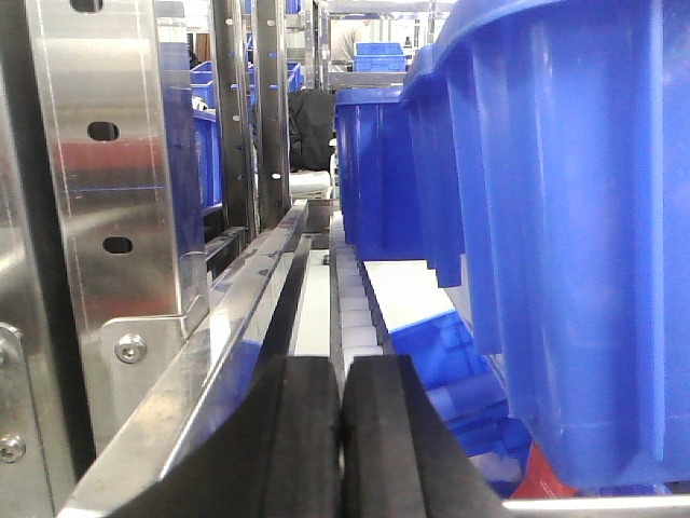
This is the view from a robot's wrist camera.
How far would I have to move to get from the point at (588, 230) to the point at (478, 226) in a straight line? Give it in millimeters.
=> 56 millimetres.
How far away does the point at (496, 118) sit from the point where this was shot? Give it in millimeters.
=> 189 millimetres.
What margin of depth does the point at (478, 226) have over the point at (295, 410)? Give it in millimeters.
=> 135 millimetres.
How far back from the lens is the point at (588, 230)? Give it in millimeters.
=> 171 millimetres.
